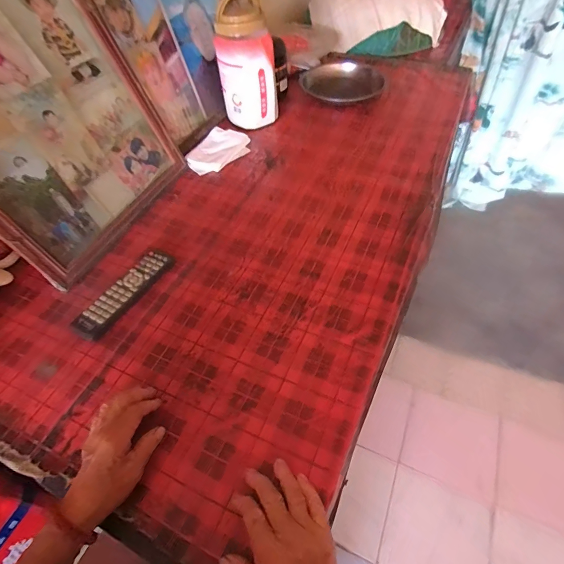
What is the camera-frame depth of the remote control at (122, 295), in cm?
55.8
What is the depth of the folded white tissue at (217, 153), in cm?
81.5
